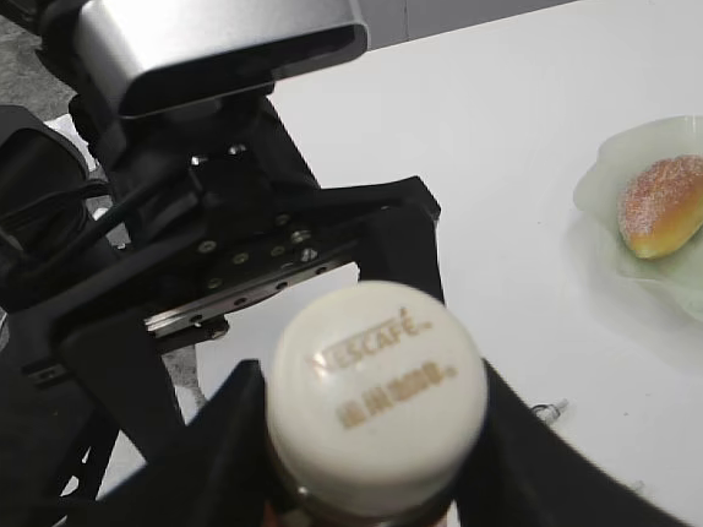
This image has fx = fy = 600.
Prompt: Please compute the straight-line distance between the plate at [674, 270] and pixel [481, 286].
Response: Straight line: 17.0 cm.

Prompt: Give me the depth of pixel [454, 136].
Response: 67.5 cm or so.

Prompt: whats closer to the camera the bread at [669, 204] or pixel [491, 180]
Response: Going with the bread at [669, 204].

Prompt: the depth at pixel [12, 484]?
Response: The camera is 51.4 cm from pixel [12, 484].

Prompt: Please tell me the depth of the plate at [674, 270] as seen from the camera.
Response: Its depth is about 53.5 cm.

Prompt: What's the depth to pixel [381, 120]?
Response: I'd estimate 71.2 cm.

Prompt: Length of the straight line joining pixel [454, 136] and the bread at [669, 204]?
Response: About 24.0 cm, straight-line.

